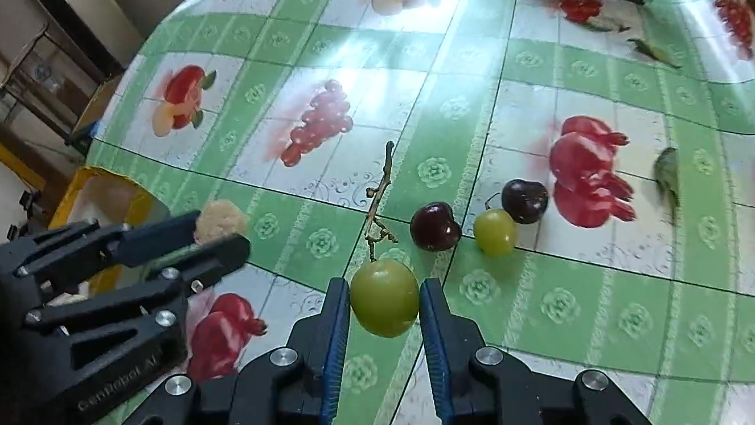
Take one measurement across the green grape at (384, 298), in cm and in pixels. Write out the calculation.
True size ≈ 2.6 cm
Edges: (384, 258), (384, 336)
Apparent size = 336 − 258 = 78 px
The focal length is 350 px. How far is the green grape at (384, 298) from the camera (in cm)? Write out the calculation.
Distance = focal length × true size / apparent size = 350 × 2.6 / 78 = 11.7 cm
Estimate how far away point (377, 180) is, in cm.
24.1
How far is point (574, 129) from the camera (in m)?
0.219
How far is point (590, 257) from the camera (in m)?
0.178
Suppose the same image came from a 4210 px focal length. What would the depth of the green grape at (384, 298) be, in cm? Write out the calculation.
Distance = focal length × true size / apparent size = 4210 × 2.6 / 78 = 140.3 cm
